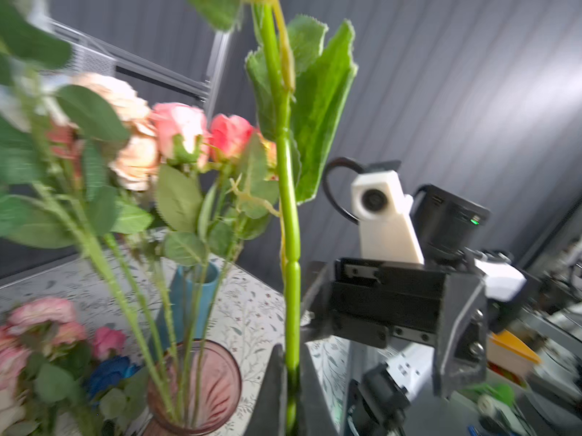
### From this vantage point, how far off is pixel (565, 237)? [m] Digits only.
0.574

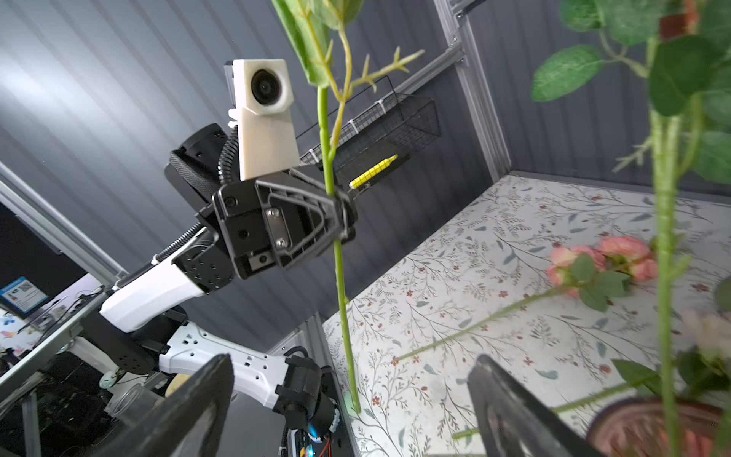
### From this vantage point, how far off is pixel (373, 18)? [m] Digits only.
0.656

